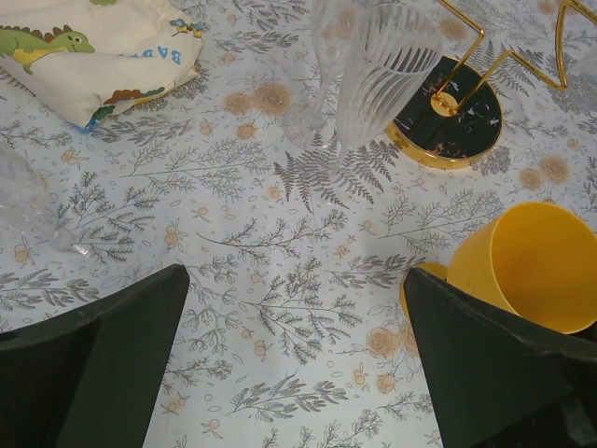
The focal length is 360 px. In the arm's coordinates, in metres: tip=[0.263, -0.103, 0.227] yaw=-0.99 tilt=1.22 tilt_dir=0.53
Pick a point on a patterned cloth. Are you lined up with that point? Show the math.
Patterned cloth: pixel (295, 354)
Spot straight below the gripper: (263, 321)
Offset right in the picture ≈ 0.032 m
Offset up in the picture ≈ -0.030 m
Picture right, in the arm's axes = (cos(yaw), sin(yaw)) = (cos(-0.99), sin(-0.99)) = (0.549, -0.836)
Picture up, in the arm's axes = (-sin(yaw), cos(yaw)) = (0.836, 0.549)
Move = offset right · picture right + offset up · picture up = 0.032 · (0.549, -0.836) + (-0.030) · (0.836, 0.549) = (-0.008, -0.043) m
Target = tip + move = (0.263, -0.103) + (-0.008, -0.043) = (0.255, -0.146) m
Distance to move = √((-0.008)² + (-0.043)²) = 0.044 m
Lined up (within 0.02 m)? 0.044 ≥ 0.02, so no
